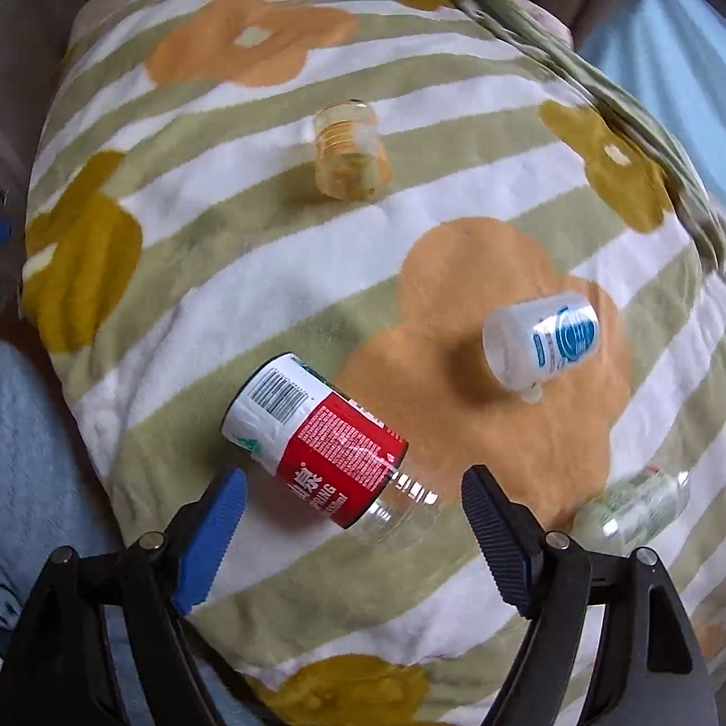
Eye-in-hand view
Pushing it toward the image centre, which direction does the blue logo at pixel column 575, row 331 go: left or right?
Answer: left
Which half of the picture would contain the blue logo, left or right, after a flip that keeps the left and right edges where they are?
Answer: right
